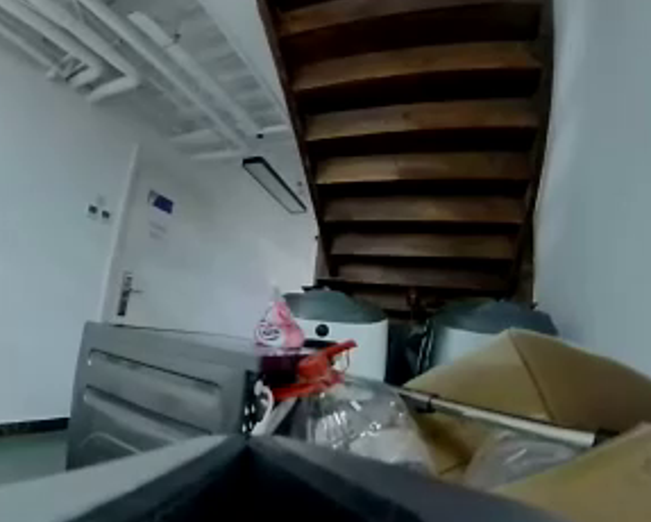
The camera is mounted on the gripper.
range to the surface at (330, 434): 0.598 m
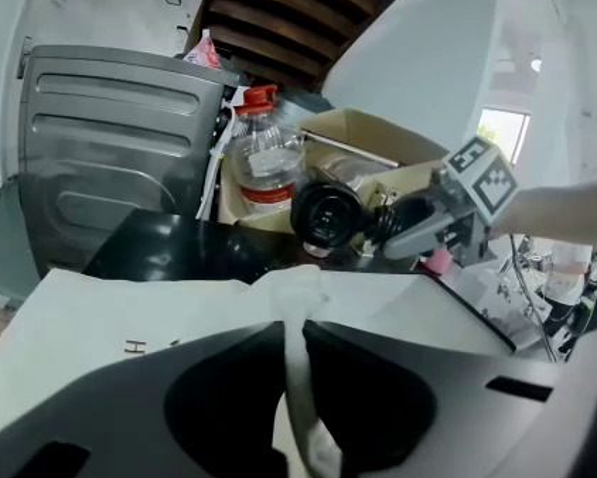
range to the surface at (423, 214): 0.283 m
